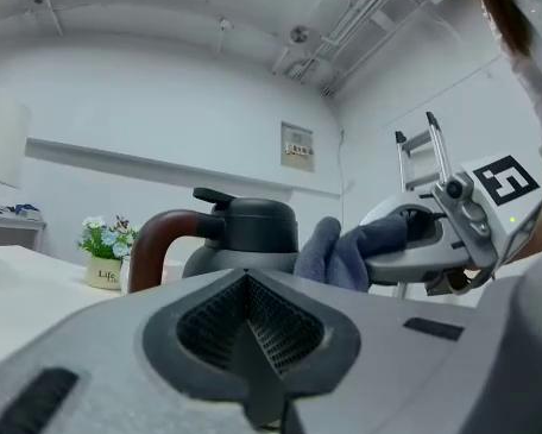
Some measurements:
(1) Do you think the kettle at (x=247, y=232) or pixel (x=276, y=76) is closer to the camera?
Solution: I'd say the kettle at (x=247, y=232).
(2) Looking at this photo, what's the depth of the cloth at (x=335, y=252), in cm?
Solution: Roughly 14.2 centimeters.
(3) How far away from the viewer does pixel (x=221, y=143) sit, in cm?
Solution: That's 166.3 centimeters.
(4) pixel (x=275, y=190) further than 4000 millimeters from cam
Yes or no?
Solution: No
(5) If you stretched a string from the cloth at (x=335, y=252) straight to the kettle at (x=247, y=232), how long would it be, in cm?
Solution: They're about 7.4 centimeters apart.
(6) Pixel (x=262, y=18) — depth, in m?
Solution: Somewhere near 1.330 meters.
